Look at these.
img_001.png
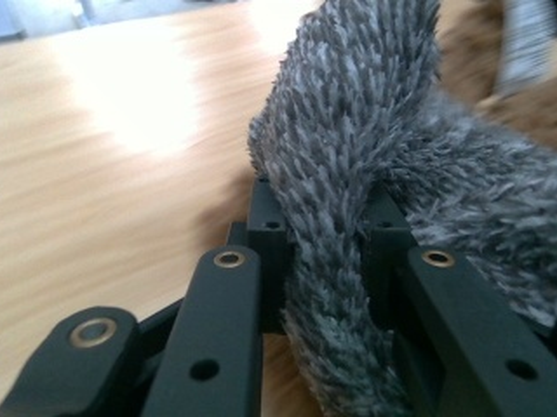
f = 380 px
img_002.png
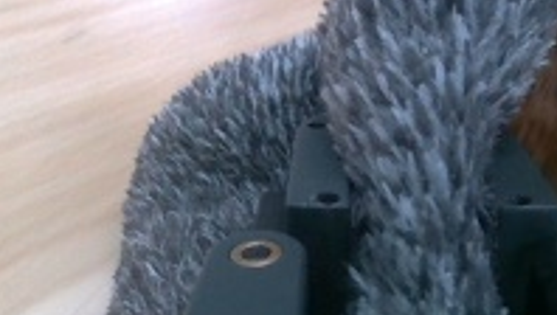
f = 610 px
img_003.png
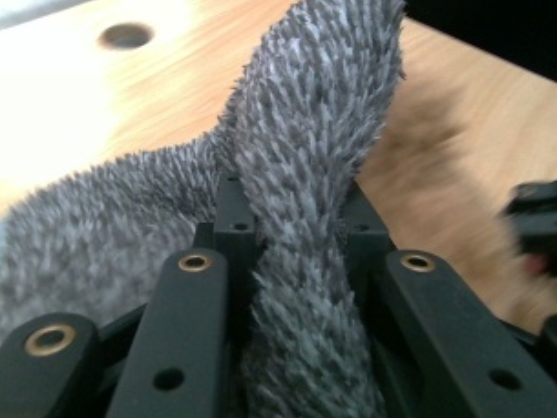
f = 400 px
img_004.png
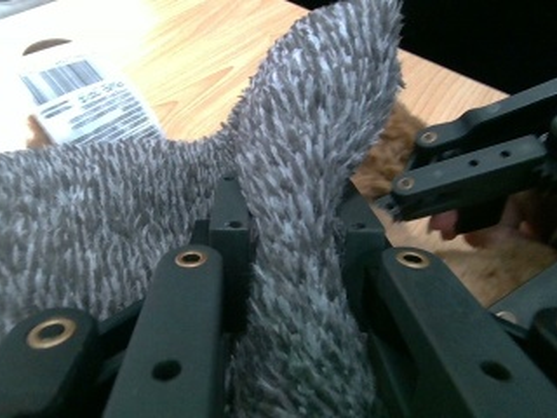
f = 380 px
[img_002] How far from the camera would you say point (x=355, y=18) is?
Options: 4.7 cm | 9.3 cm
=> 9.3 cm
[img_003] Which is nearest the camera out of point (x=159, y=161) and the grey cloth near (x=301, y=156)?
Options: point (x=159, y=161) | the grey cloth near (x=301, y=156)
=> the grey cloth near (x=301, y=156)
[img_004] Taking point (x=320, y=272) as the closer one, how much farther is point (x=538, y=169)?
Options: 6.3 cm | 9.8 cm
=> 6.3 cm
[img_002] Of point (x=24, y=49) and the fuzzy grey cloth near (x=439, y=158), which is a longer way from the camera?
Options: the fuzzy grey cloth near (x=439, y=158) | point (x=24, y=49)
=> point (x=24, y=49)
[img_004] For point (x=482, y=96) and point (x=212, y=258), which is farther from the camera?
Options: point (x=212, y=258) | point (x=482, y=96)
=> point (x=482, y=96)
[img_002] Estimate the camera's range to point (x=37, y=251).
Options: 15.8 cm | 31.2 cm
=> 15.8 cm
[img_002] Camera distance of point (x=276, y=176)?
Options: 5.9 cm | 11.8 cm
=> 11.8 cm
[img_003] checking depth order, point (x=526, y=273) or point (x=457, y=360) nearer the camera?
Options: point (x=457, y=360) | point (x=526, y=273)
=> point (x=457, y=360)
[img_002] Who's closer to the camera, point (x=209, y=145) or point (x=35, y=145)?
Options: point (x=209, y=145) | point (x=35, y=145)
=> point (x=209, y=145)
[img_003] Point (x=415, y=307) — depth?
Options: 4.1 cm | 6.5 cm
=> 6.5 cm
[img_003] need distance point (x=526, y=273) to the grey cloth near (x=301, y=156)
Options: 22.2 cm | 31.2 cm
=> 22.2 cm
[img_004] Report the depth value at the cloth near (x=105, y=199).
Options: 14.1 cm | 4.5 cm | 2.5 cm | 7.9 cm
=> 14.1 cm
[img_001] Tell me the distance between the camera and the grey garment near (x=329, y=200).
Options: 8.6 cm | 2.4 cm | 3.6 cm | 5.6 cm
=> 8.6 cm
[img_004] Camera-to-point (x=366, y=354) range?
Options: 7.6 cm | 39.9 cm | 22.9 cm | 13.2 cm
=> 7.6 cm
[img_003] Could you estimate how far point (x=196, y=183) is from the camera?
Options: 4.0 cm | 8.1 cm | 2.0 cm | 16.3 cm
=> 16.3 cm
